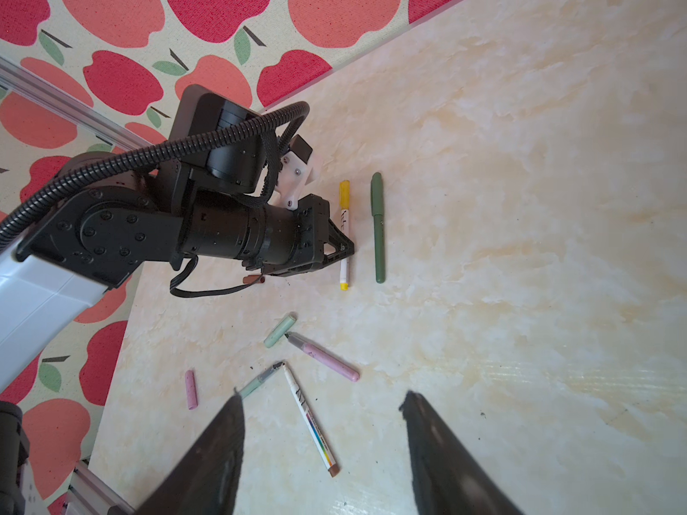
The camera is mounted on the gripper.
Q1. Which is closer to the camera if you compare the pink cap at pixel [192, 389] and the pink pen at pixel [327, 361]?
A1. pink pen

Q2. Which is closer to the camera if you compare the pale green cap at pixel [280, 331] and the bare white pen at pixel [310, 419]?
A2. bare white pen

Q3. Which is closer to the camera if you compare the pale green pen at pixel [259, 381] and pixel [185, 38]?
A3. pale green pen at pixel [259, 381]

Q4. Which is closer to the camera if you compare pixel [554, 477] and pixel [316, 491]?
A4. pixel [554, 477]

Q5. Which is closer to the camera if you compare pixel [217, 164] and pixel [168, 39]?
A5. pixel [217, 164]

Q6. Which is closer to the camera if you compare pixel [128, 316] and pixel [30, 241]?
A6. pixel [30, 241]

